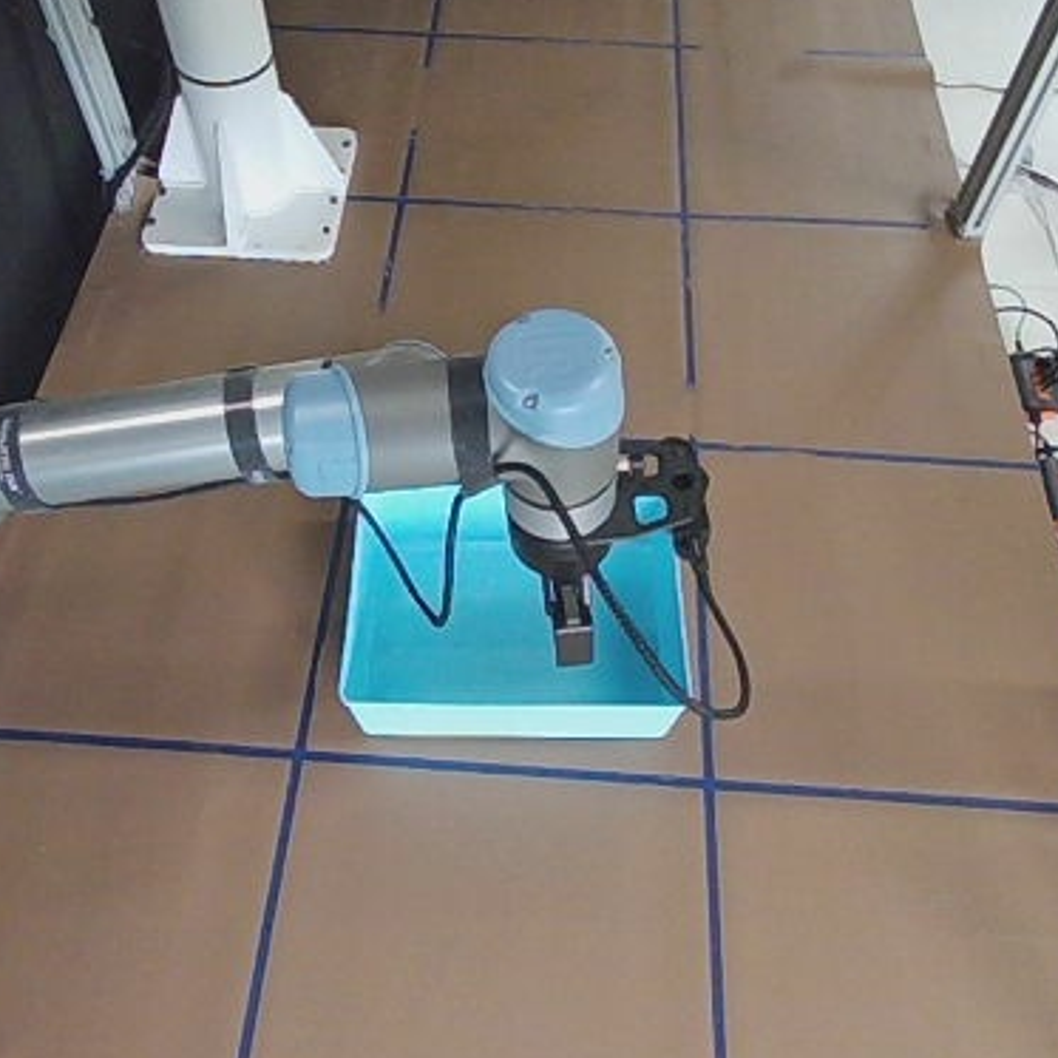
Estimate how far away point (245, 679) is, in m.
1.066
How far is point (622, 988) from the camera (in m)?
0.908
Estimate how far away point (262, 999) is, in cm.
90.1
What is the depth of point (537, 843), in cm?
97.5
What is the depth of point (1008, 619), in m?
1.110
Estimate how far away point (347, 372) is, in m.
0.601
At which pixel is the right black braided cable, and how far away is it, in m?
(438, 614), 1.104 m
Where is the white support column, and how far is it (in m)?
(242, 171), 1.371 m
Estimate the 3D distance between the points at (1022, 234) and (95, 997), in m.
1.567
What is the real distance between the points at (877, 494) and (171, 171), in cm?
103.3
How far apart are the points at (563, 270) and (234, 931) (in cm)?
88.2
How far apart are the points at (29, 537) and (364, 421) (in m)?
0.736
